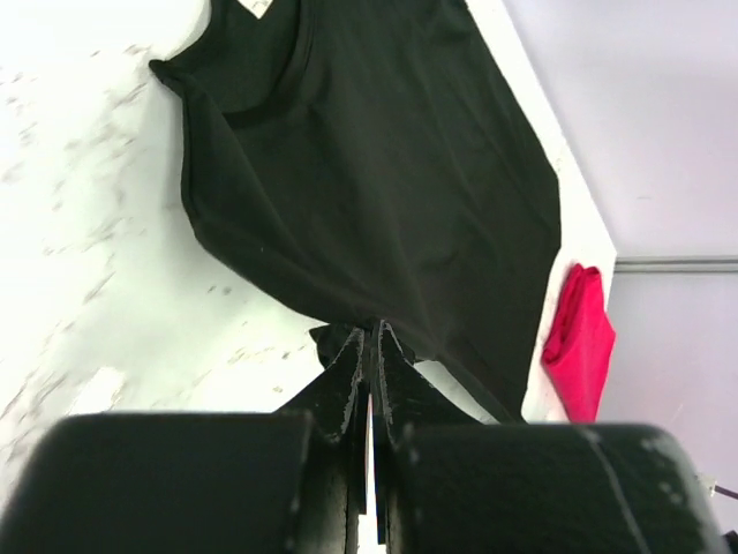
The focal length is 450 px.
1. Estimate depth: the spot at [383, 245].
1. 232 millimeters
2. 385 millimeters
2. 385 millimeters
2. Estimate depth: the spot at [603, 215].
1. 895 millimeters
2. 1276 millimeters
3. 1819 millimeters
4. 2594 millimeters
1. 895 millimeters
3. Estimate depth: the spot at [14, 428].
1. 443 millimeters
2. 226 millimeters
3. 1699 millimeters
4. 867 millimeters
2. 226 millimeters
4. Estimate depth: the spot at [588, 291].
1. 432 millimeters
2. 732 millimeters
2. 732 millimeters
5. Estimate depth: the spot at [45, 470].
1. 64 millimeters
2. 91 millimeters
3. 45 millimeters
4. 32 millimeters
4. 32 millimeters
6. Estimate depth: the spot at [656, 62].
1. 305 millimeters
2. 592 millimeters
2. 592 millimeters
